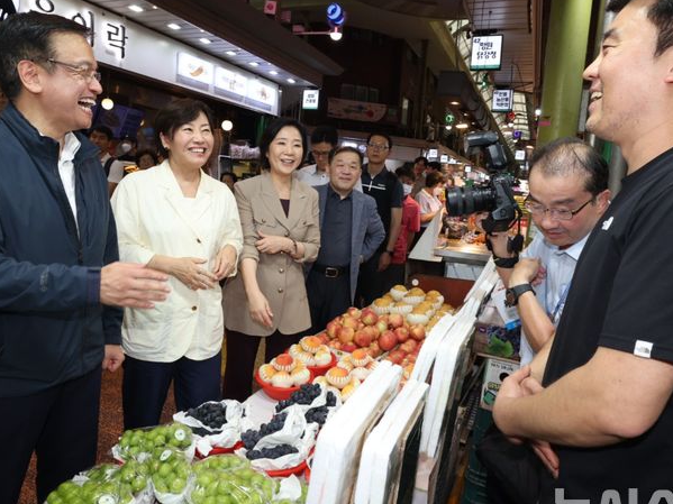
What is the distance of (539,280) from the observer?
1.96 m

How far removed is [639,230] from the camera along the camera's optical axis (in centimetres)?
86

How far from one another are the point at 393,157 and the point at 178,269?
17981 millimetres

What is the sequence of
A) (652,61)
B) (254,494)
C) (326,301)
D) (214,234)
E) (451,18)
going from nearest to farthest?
(652,61), (254,494), (214,234), (326,301), (451,18)

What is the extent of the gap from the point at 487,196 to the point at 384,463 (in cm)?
161

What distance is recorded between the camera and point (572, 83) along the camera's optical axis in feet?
20.1

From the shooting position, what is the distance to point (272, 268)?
2834 mm

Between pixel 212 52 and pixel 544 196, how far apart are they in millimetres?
7054

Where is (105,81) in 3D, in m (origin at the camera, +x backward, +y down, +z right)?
(-7.84, -2.68, -3.64)

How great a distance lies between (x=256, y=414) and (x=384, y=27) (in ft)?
54.0

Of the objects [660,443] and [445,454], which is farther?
[445,454]

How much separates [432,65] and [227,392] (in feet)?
66.7

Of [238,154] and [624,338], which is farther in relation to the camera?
[238,154]

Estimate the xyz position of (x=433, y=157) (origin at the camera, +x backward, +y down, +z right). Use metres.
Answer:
(-19.81, -3.79, 3.89)

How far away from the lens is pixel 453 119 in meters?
26.4

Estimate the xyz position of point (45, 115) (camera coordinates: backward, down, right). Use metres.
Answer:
(-1.62, -0.45, -0.95)

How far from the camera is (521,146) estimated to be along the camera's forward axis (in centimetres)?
3901

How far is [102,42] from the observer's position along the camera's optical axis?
5.62 metres

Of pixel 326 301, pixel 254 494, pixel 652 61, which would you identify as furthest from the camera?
pixel 326 301

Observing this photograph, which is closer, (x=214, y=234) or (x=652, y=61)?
(x=652, y=61)

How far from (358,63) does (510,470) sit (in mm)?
17581

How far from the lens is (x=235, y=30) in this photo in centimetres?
710

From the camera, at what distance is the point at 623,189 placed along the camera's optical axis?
1055 millimetres
